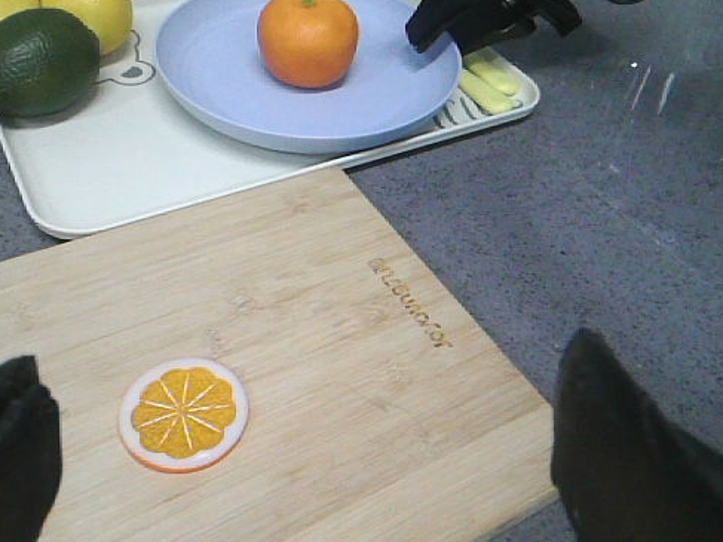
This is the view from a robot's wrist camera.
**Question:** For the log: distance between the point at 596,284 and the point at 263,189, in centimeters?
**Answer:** Measured point to point, the point at 596,284 and the point at 263,189 are 20.4 cm apart.

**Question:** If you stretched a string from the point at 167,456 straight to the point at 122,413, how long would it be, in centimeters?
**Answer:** The actual distance between the point at 167,456 and the point at 122,413 is close to 3.1 cm.

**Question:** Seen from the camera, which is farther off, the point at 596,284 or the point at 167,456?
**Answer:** Depth comparison of the point at 596,284 and the point at 167,456: the farther is the point at 596,284.

